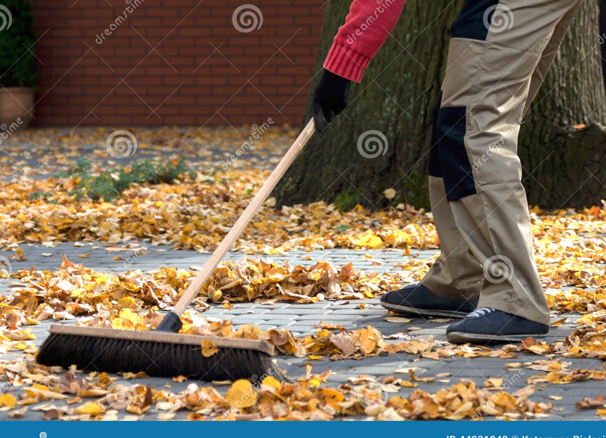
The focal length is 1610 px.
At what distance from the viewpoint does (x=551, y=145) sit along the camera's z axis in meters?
12.1

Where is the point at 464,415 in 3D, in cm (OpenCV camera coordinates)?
(46, 56, 459)

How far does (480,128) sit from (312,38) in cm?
2071

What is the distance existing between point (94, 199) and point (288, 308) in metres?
7.27

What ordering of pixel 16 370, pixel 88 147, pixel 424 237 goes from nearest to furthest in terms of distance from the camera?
pixel 16 370 → pixel 424 237 → pixel 88 147

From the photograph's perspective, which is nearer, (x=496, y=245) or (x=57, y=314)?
(x=496, y=245)

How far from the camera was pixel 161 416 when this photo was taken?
4.70 m

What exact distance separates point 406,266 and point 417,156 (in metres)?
2.88

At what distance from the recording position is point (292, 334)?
6548 millimetres

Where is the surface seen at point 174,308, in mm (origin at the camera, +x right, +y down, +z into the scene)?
(-467, 326, 5874)

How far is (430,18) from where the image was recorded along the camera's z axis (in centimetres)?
1198

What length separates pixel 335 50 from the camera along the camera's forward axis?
6377mm

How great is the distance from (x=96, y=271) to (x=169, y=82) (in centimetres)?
1840

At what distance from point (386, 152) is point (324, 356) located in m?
6.20

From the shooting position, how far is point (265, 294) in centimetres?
806

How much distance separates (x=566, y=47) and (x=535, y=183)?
1.13 m

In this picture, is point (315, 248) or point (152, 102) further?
point (152, 102)

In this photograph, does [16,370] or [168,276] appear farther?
[168,276]

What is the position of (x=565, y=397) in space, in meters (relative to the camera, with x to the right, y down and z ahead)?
(0.81, 0.55, 4.97)

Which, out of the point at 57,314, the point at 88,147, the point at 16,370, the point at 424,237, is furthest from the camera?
the point at 88,147

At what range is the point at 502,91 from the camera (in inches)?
241

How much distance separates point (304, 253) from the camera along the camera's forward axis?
10329mm

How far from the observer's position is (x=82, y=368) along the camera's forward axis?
5.64 meters
